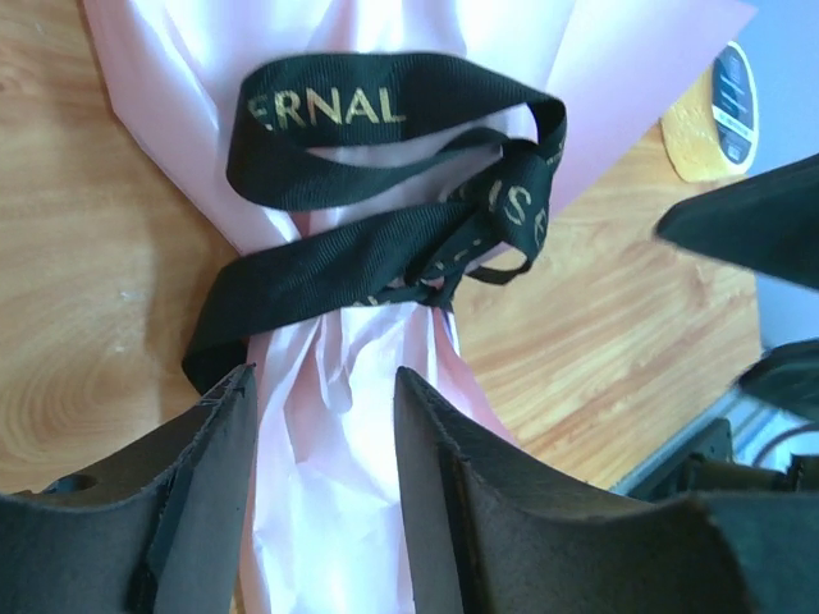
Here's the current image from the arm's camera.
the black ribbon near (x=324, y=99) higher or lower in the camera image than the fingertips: higher
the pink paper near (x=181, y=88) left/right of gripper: left
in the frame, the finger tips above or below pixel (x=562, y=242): below
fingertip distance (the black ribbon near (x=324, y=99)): 7.4 cm
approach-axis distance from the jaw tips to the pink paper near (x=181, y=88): 6.3 cm
